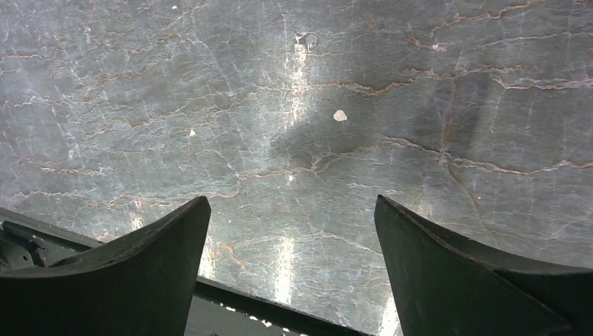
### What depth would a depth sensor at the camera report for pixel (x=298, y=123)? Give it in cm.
17.2

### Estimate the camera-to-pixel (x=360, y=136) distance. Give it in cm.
16.3

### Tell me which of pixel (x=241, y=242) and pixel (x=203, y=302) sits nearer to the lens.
pixel (x=241, y=242)

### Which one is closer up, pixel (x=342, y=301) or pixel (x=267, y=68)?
pixel (x=267, y=68)

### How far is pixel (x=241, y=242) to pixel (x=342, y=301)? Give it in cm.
8.2

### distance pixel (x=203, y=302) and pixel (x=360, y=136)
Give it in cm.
20.0

